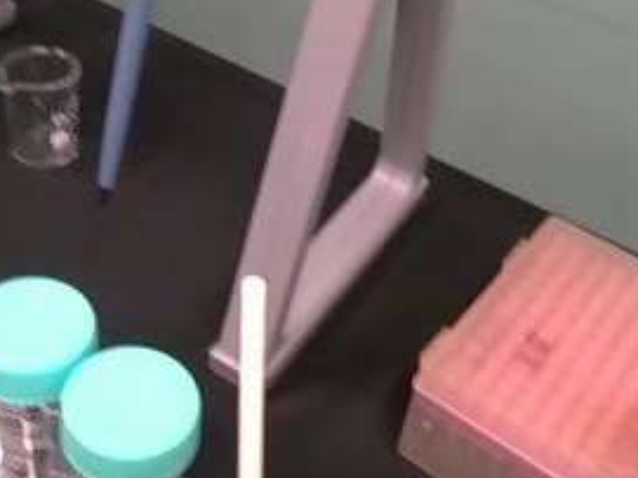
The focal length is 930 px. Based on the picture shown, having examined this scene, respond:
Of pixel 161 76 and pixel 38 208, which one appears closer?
pixel 38 208

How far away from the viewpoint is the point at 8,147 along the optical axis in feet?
1.56

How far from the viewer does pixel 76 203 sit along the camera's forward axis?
453mm

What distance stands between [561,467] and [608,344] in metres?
0.06

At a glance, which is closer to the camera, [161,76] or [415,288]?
[415,288]

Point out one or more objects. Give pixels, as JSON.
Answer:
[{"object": "thermometer", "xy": [248, 460]}]

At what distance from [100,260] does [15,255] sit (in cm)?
3.9

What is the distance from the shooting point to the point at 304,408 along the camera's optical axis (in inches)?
15.14

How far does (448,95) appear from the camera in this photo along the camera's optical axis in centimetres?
82.4

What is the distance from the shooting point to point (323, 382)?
395 mm

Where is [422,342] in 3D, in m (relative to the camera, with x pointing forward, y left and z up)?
(0.421, -0.045, -0.046)

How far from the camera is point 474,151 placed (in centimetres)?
84.5

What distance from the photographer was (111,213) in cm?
45.2

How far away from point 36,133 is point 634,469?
0.31 metres

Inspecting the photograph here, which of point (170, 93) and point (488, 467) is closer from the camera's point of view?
point (488, 467)

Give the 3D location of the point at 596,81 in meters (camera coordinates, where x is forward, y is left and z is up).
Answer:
(0.746, -0.217, 0.125)

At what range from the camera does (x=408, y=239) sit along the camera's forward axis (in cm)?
46.9
